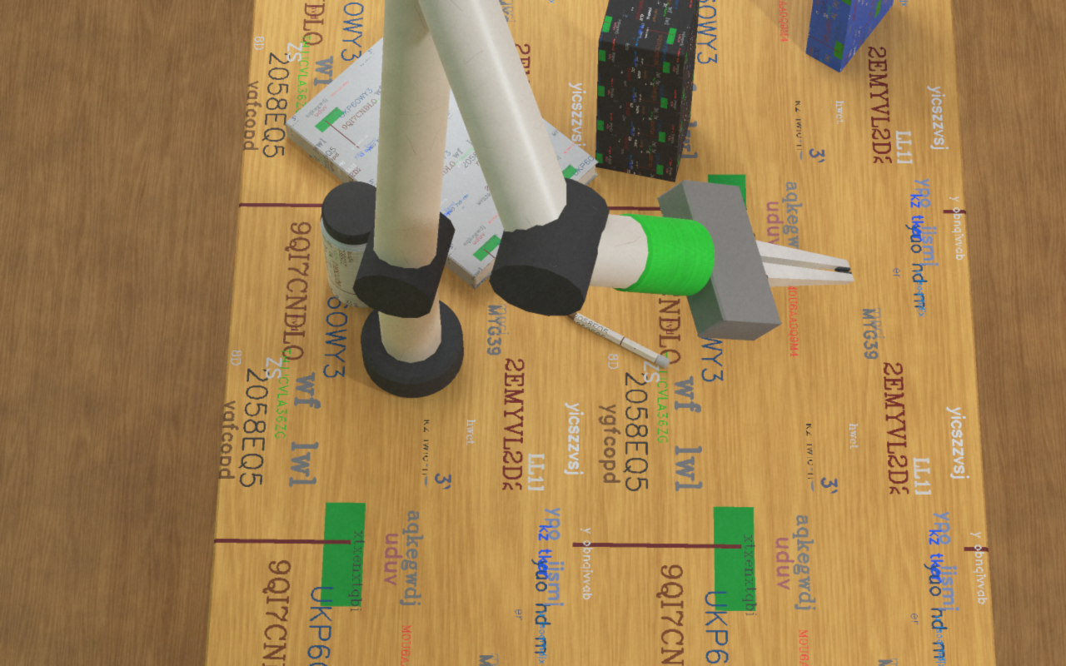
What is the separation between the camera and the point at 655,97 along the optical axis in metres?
2.422

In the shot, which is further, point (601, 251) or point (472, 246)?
point (472, 246)

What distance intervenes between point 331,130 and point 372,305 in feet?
0.923

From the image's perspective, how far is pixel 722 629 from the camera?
7.662 feet

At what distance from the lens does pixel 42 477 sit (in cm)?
322.0

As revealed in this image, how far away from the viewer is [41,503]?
3.205m

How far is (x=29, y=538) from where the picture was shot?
3185 mm

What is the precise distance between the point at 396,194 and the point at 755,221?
0.467 metres

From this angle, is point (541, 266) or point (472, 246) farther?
point (472, 246)

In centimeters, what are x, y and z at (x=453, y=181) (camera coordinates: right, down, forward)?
(-7.1, -13.6, 251.4)

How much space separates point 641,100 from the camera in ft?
7.975

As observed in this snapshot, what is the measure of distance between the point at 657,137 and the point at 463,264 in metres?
0.204

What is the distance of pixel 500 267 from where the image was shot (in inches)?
75.07

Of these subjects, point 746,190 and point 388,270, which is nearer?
point 388,270

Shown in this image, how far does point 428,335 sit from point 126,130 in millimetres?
1157

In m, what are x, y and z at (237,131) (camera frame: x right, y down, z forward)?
(-0.360, -0.245, 3.436)

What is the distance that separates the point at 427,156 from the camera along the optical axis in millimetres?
2114

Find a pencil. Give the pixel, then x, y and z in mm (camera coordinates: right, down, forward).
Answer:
(620, 340), at (76, 6, 2454)
